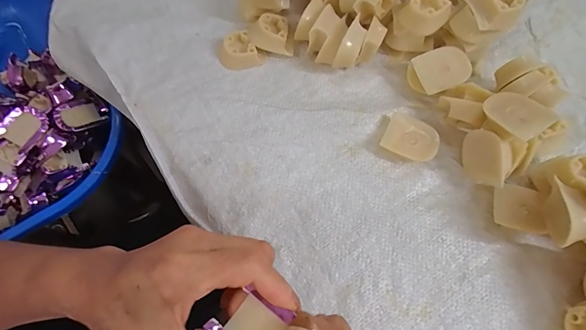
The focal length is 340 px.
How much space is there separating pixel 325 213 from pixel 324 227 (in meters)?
0.012

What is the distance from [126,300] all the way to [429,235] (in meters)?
0.234

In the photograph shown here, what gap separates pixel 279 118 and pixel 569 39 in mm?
331

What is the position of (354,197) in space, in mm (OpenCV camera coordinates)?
(54, 29, 300)

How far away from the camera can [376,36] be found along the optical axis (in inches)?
12.17

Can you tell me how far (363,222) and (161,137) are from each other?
19.6 cm

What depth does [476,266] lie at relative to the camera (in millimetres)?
283

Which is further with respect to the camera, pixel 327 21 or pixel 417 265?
pixel 327 21

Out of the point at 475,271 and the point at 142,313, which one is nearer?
the point at 142,313

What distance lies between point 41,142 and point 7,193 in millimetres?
77

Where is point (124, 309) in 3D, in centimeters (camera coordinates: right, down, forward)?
(-9.0, 7.7, 18.0)

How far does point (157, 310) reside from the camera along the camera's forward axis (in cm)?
17.6

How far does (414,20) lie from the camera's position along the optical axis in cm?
30.8

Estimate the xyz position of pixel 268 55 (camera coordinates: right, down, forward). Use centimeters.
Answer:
(-2.5, -11.1, 34.3)

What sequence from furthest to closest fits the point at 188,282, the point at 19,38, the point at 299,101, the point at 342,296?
the point at 19,38, the point at 299,101, the point at 342,296, the point at 188,282

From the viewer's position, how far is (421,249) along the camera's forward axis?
0.287 meters

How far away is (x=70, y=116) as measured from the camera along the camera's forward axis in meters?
0.409

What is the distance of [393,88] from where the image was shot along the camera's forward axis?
0.342 meters

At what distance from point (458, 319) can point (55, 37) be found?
18.43 inches

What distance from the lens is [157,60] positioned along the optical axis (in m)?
0.329

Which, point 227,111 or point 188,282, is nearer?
point 188,282

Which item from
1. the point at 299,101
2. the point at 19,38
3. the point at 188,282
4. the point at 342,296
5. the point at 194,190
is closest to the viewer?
the point at 188,282

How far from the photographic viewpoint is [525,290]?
279 millimetres
